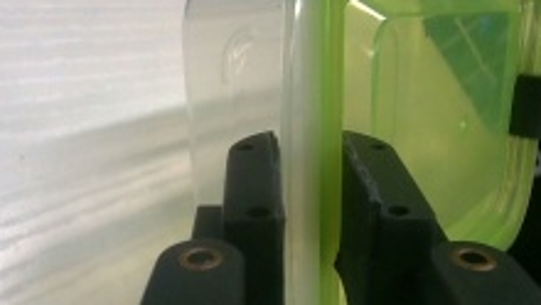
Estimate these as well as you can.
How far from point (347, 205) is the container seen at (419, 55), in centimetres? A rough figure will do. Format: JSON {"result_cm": 10}
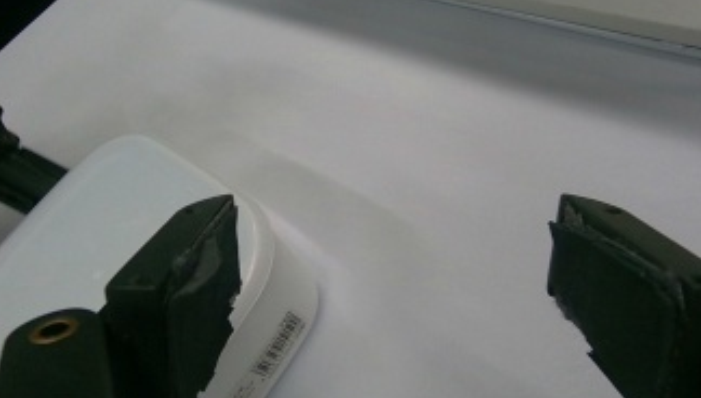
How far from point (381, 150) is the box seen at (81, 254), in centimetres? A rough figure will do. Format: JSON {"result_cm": 14}
